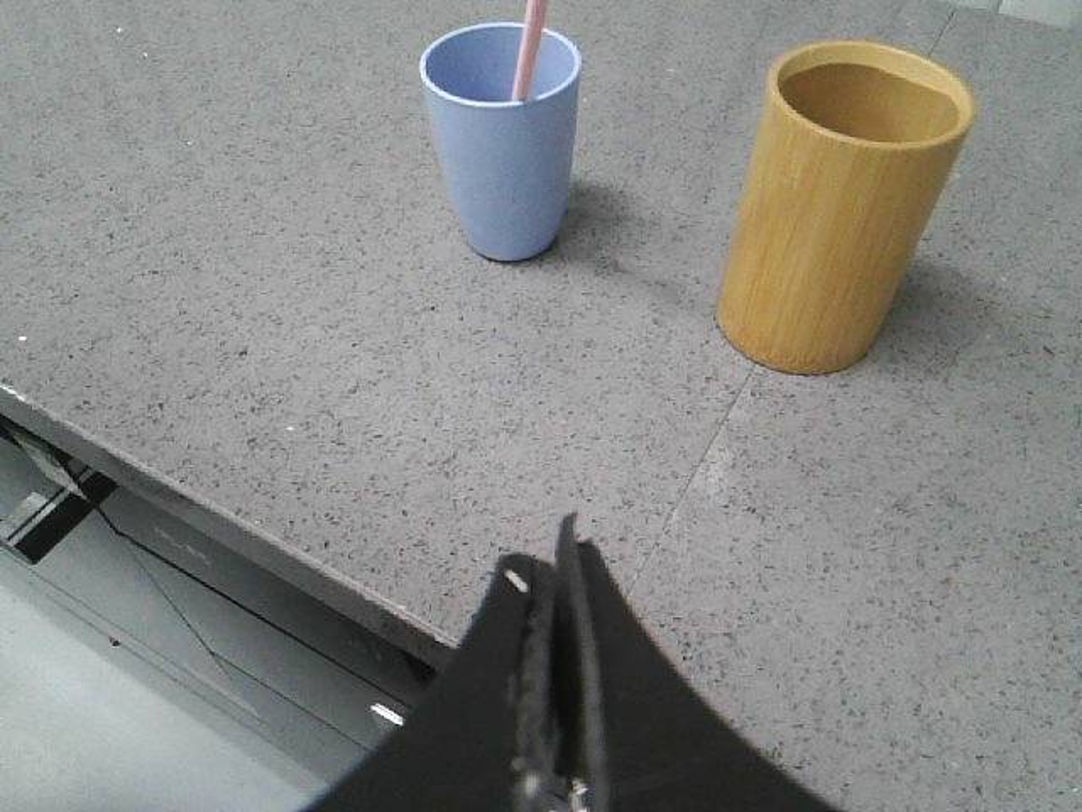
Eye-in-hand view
(1) What does the cup located at (x=866, y=122) measure across?
A: 20.3 inches
B: 10.8 inches
C: 3.1 inches
D: 5.8 inches
Solution: C
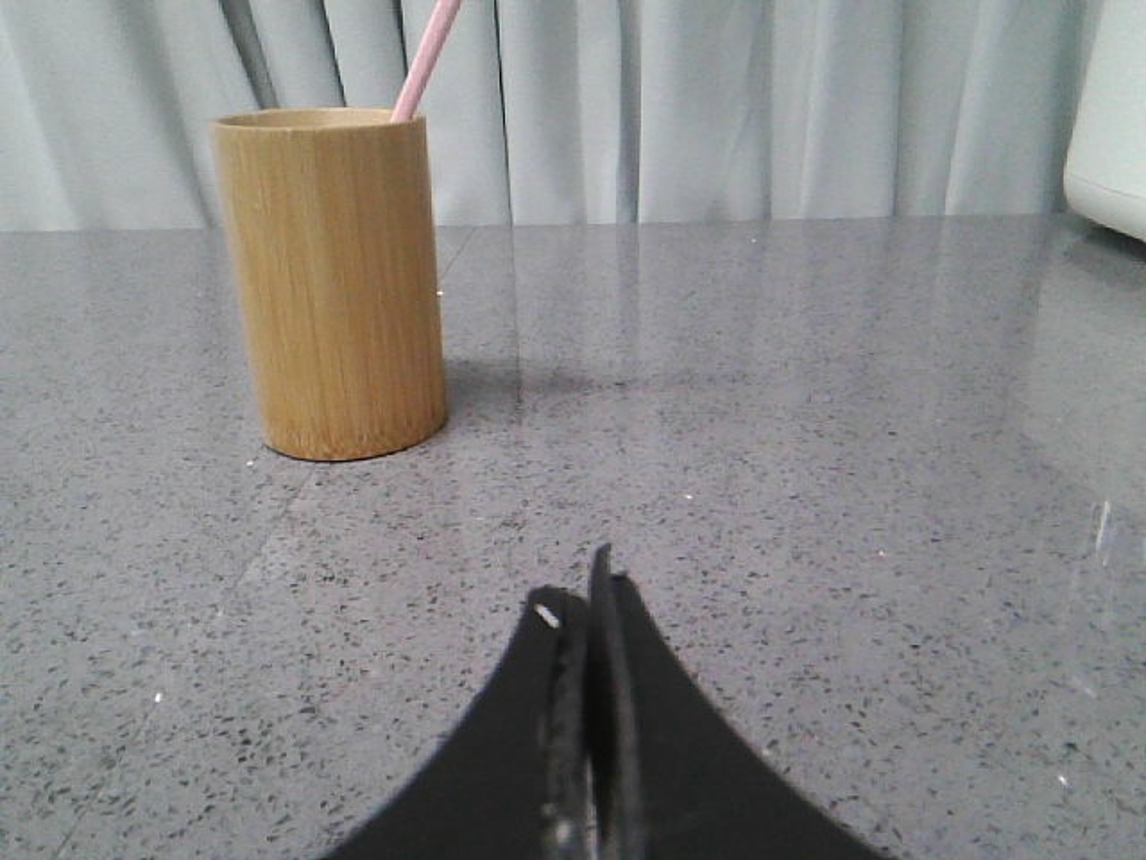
(2) What does the bamboo cylinder located at (x=324, y=187) measure across?
A: 5.8 inches
B: 3.0 inches
C: 0.8 inches
D: 1.6 inches
Solution: B
